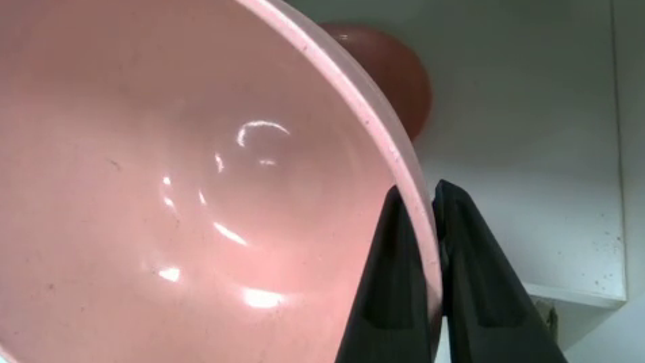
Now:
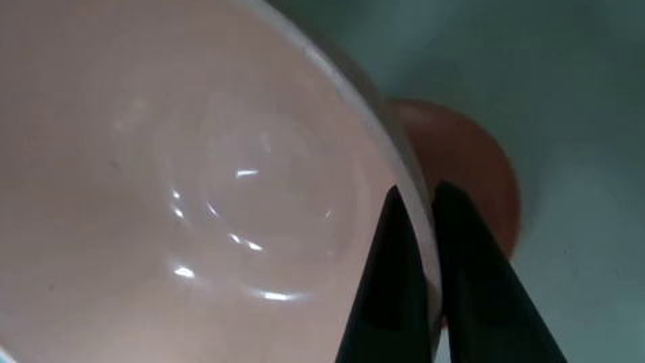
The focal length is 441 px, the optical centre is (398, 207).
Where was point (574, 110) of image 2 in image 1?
[476, 44]
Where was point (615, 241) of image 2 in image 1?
[491, 128]
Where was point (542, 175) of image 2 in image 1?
[450, 85]
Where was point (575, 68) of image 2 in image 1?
[481, 15]
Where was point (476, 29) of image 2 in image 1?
out of view
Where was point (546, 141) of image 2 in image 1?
[455, 64]
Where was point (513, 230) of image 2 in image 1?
[425, 114]
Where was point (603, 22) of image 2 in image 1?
out of view
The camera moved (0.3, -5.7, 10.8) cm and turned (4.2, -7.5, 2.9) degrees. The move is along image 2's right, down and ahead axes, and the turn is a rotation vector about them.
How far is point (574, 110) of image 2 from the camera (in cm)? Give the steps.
Match in image 1: (476, 44)
Lens distortion: small
Without the rotation = (476, 44) rotated by (-4.2, 7.5, -2.9) degrees = (527, 70)
Disparity in x = 527 - 574 = -47 px
Pixels from centre = 527 - 398 = 129 px
Depth = (focal length * move right - pixels from centre * move ahead) / disparity = (441 * 0.3 - 129 * 10.8) / (-47) = (132.3 - 1393.2) / (-47) = -1260.9 / (-47) = 26.8 cm
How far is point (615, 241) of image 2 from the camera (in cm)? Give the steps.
Match in image 1: (491, 128)
Lens distortion: small
Without the rotation = (491, 128) rotated by (-4.2, 7.5, -2.9) degrees = (548, 153)
Disparity in y = 153 - 241 = -88 px
Pixels from centre = 153 - 207 = -54 px
Depth = (focal length * move down - pixels from centre * move ahead) / disparity = (441 * (-5.7) - (-54) * 10.8) / (-88) = (-2513.7 - (-583.2)) / (-88) = -1930.5 / (-88) = 21.9 cm
